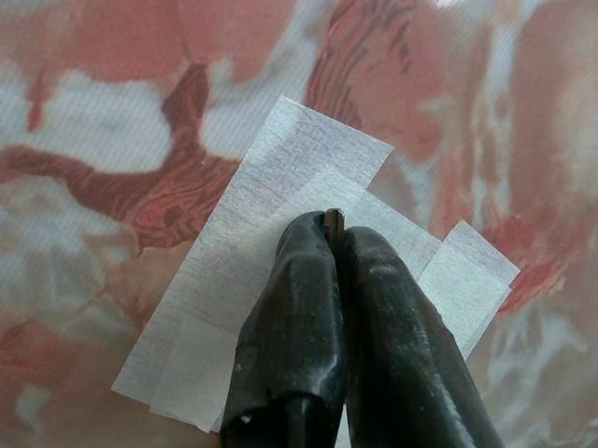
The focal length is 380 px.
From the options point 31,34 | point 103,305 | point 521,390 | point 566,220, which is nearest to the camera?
point 31,34

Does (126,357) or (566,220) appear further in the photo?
(566,220)

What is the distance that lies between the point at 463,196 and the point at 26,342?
13.1 centimetres

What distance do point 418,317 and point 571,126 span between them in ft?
0.32

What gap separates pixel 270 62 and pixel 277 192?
0.03m

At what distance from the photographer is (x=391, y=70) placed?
3.83 inches

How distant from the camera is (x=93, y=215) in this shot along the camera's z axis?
0.09m

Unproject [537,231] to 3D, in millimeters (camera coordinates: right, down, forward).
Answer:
(83, 4, 126)

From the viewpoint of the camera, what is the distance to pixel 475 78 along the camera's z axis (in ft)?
0.34

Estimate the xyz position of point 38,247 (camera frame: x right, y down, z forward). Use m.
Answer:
(-0.063, 0.007, 0.092)

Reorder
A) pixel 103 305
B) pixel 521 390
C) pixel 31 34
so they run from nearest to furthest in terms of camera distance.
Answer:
pixel 31 34 < pixel 103 305 < pixel 521 390

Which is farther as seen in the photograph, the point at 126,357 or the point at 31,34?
the point at 126,357

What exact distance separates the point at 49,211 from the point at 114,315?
3.2 centimetres

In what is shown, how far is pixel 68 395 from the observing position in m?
0.11

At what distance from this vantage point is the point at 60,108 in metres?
0.08

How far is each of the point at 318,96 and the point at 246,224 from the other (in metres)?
0.04

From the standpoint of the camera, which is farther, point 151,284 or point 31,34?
point 151,284

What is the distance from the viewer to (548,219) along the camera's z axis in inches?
4.96

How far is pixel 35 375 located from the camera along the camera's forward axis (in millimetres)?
103

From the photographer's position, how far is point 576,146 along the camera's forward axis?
0.12m

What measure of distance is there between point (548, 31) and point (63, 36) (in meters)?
0.12

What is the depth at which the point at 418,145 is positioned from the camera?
10.6 cm

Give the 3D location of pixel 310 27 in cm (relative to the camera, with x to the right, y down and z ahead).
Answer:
(0.4, -4.6, 9.0)
